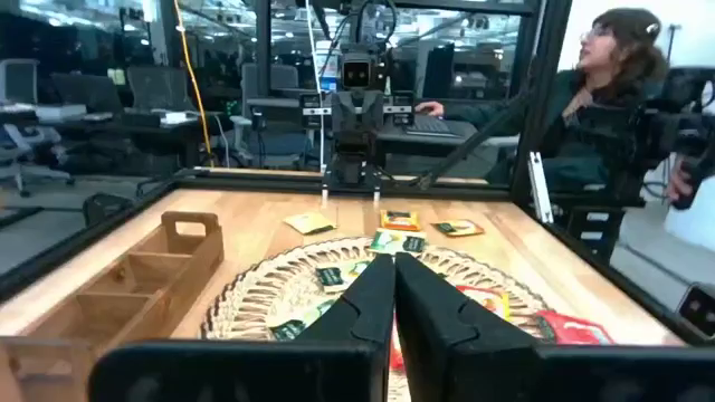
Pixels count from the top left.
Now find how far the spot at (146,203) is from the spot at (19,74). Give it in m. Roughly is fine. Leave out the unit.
3.3

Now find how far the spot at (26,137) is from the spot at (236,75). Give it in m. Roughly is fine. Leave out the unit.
1.7

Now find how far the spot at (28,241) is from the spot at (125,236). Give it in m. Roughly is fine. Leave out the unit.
2.4

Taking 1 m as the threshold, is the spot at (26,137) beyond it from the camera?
yes

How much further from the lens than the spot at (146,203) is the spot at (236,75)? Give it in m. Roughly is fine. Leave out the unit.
2.6

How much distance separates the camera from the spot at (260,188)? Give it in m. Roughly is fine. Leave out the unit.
0.8

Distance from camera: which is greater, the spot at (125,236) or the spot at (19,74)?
spot at (19,74)

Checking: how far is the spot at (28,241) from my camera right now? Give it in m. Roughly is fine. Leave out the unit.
2.2

